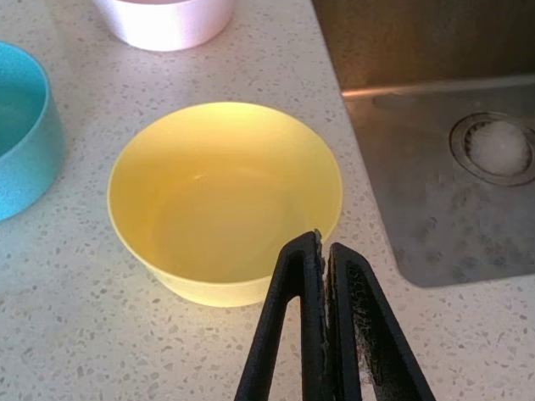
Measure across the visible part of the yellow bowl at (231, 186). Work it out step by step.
Physical size ≈ 11.9 cm
Endpoints: (146, 267), (300, 121)
Size in the image = √((300 − 146)² + (267 − 121)²) = 212 px
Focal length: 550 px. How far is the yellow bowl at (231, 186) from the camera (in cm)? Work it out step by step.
Distance = focal length × physical size ÷ size in the image = 550 × 11.9 ÷ 212 = 30.9 cm
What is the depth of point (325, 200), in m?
0.302
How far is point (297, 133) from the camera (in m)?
0.313
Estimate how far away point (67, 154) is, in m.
0.354
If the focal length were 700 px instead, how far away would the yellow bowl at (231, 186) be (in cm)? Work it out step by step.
Distance = focal length × physical size ÷ size in the image = 700 × 11.9 ÷ 212 = 39.3 cm
